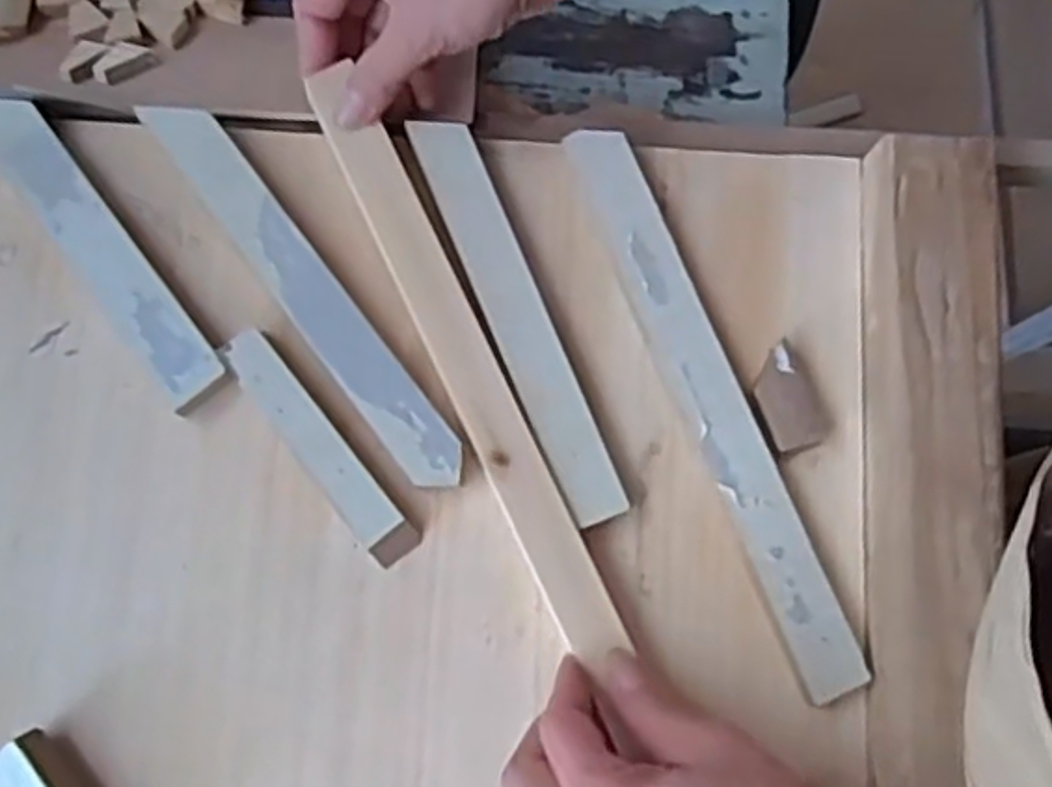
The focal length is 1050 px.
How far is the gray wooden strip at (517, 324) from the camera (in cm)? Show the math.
Edge pixels: (433, 122), (602, 520)
True size: about 20.9 cm
Size in pixels = sqrt((602 - 433)^2 + (520 - 122)^2) = 432 px
Distance from the camera = focal length * true size / size in pixels = 1050 * 20.9 / 432 = 50.8 cm
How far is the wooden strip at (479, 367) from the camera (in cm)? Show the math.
Edge pixels: (323, 70), (605, 657)
True size: about 31.1 cm
Size in pixels = sqrt((605 - 323)^2 + (657 - 70)^2) = 651 px
Distance from the camera = focal length * true size / size in pixels = 1050 * 31.1 / 651 = 50.2 cm
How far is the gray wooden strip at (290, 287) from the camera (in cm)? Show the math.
Edge pixels: (168, 107), (455, 487)
True size: about 23.1 cm
Size in pixels = sqrt((455 - 168)^2 + (487 - 107)^2) = 476 px
Distance from the camera = focal length * true size / size in pixels = 1050 * 23.1 / 476 = 51.0 cm
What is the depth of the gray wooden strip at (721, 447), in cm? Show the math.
Edge pixels: (587, 131), (845, 694)
True size: about 29.7 cm
Size in pixels = sqrt((845 - 587)^2 + (694 - 131)^2) = 619 px
Distance from the camera = focal length * true size / size in pixels = 1050 * 29.7 / 619 = 50.4 cm
